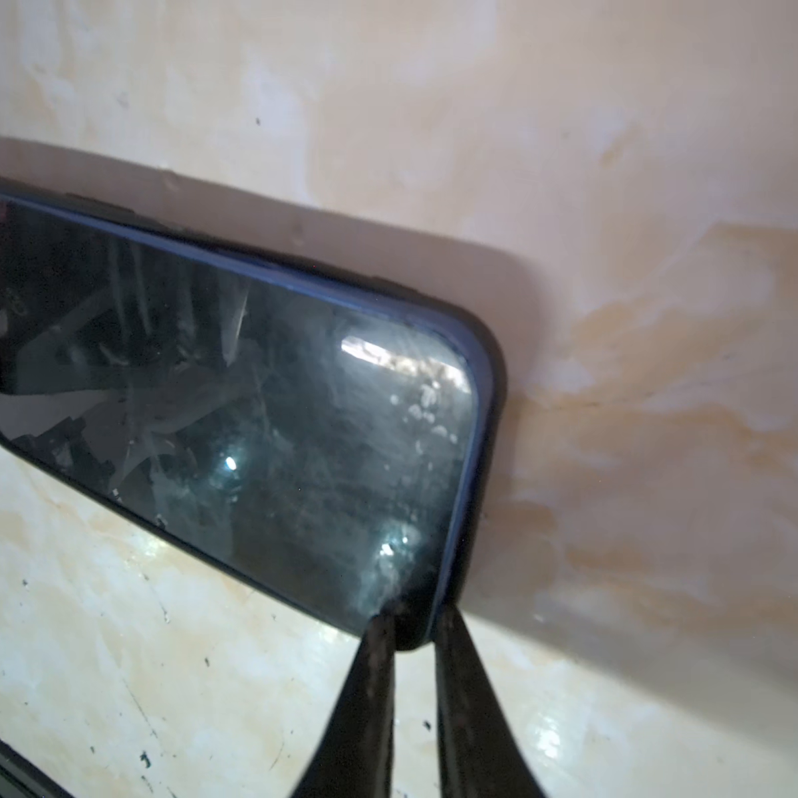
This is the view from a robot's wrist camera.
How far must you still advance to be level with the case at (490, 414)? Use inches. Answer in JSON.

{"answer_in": 0.2}

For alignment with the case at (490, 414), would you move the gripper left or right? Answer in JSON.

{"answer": "right"}

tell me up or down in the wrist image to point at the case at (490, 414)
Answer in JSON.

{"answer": "up"}

